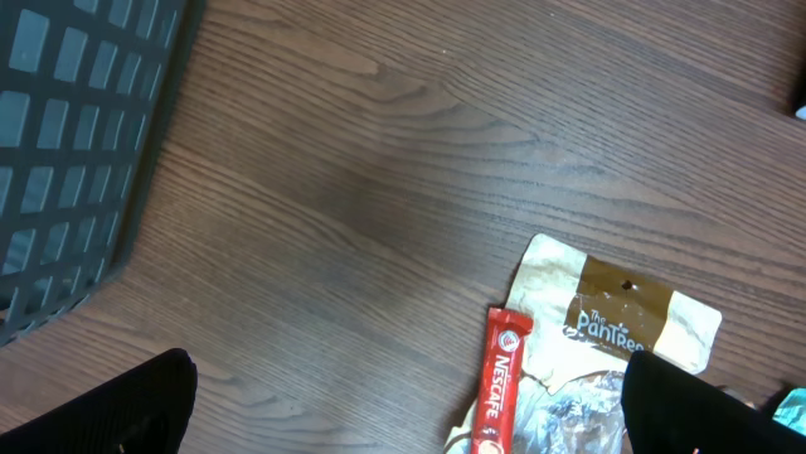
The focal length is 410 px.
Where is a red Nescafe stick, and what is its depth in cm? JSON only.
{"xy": [508, 323], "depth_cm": 30.9}
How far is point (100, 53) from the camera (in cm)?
21.9
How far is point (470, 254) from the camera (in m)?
0.322
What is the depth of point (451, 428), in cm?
34.1
